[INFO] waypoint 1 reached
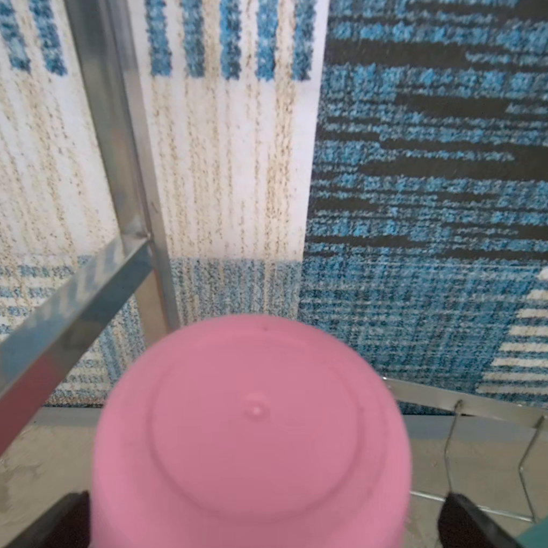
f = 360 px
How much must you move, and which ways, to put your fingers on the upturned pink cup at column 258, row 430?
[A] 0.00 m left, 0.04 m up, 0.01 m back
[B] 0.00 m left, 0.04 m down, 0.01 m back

A

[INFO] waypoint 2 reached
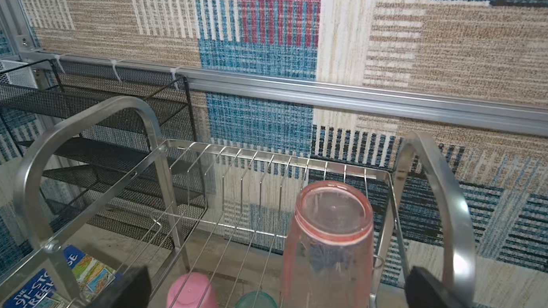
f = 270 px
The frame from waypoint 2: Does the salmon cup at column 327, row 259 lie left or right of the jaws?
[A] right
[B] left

A

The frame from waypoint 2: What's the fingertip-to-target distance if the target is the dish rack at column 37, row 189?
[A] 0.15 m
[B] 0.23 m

B

